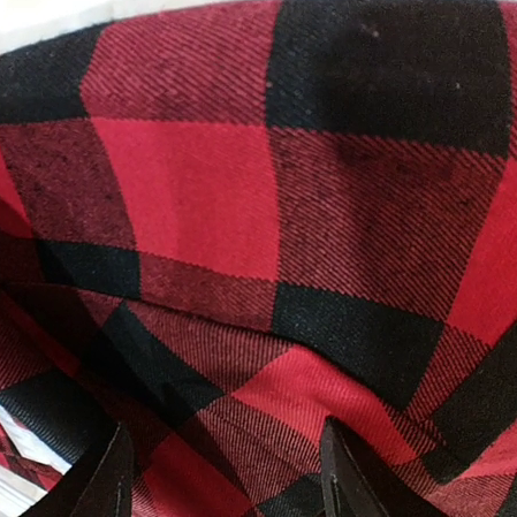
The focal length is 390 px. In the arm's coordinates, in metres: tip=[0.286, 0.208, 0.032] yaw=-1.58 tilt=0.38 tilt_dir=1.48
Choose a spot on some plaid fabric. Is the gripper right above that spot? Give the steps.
Plaid fabric: pixel (234, 223)
Spot straight below the gripper: (238, 418)
Gap right in the picture: about -0.001 m
Gap up in the picture: about 0.057 m
Picture right, in the arm's axes = (cos(yaw), sin(yaw)) = (cos(-1.58), sin(-1.58)) = (-0.009, -1.000)
Picture up, in the arm's axes = (-sin(yaw), cos(yaw)) = (1.000, -0.009)
Move = gap right * picture right + gap up * picture up = -0.001 * (-0.009, -1.000) + 0.057 * (1.000, -0.009) = (0.057, 0.000) m
New position = tip + move = (0.286, 0.208) + (0.057, 0.000) = (0.343, 0.208) m
Distance to move = sqrt(0.057^2 + 0.000^2) = 0.057 m
Lined up (within 0.02 m)? 0.057 >= 0.02, so no
